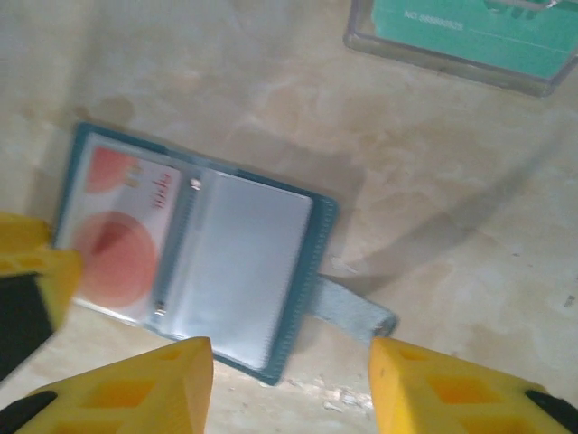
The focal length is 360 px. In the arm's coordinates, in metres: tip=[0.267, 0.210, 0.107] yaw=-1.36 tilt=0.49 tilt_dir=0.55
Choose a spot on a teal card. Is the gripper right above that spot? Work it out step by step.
Teal card: at (470, 27)
Spot straight below the gripper: (322, 289)
Offset right in the image ≈ 0.068 m
Offset up in the image ≈ 0.122 m
Image right, in the arm's axes = (cos(yaw), sin(yaw)) = (cos(-1.36), sin(-1.36)) = (0.209, -0.978)
Image up, in the arm's axes = (-sin(yaw), cos(yaw)) = (0.978, 0.209)
Move = offset right × image right + offset up × image up = 0.068 × (0.209, -0.978) + 0.122 × (0.978, 0.209) = (0.134, -0.041) m
Target = tip + move = (0.267, 0.210) + (0.134, -0.041) = (0.401, 0.169) m
Distance to move = √(0.134² + (-0.041)²) = 0.140 m
Lined up (within 0.02 m)? 0.140 ≥ 0.02, so no
